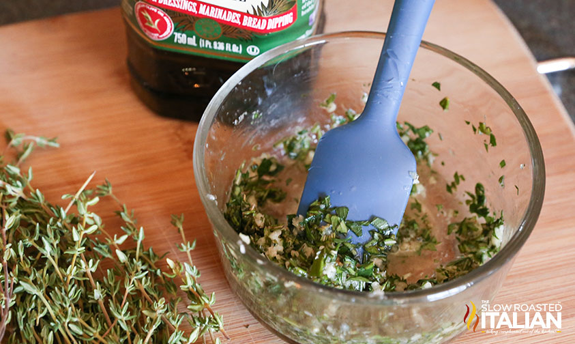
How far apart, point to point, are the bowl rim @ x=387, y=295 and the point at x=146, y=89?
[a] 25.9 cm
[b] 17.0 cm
b
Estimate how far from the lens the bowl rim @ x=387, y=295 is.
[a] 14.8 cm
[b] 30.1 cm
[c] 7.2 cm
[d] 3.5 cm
b
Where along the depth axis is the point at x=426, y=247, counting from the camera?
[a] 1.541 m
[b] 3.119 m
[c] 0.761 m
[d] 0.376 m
d
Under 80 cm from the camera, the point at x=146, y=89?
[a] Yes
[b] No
a
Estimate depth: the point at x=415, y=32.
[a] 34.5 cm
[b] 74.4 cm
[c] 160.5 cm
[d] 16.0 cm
a
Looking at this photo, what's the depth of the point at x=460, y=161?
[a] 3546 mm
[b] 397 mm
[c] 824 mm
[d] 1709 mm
b
